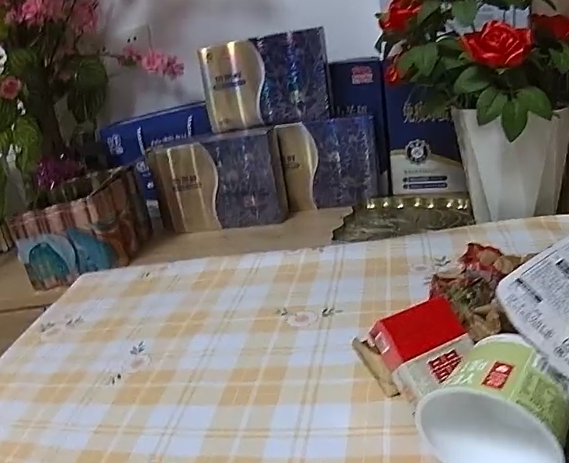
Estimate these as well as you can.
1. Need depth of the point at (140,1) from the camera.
96.2 cm
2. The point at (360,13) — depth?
88.0 cm
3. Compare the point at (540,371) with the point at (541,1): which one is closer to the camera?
The point at (540,371)
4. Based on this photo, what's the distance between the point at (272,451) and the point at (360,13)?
83.8 cm
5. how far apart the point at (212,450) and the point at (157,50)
91.7 cm
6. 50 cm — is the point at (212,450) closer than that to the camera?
Yes
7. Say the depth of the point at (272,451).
29.8 cm
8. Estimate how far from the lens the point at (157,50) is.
99.5 cm
